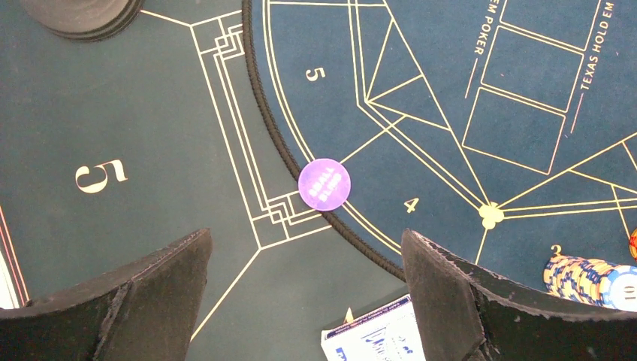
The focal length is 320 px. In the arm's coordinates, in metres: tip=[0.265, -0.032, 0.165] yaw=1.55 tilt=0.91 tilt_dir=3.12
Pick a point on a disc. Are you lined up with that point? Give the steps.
Disc: at (324, 184)
Where the gripper would land if lowered straight down: (310, 220)
Error right in the picture ~ 0.012 m
Error up in the picture ~ 0.033 m
Picture right, in the arm's axes = (cos(yaw), sin(yaw)) = (cos(1.55), sin(1.55)) = (0.021, 1.000)
Picture up, in the arm's axes = (-sin(yaw), cos(yaw)) = (-1.000, 0.021)
Move = error right * picture right + error up * picture up = 0.012 * (0.021, 1.000) + 0.033 * (-1.000, 0.021) = (-0.033, 0.013) m
New position = tip + move = (0.265, -0.032) + (-0.033, 0.013) = (0.232, -0.019) m
Distance to move = sqrt((-0.033)**2 + 0.013**2) = 0.035 m
Lined up (within 0.02 m)? 0.035 >= 0.02, so no
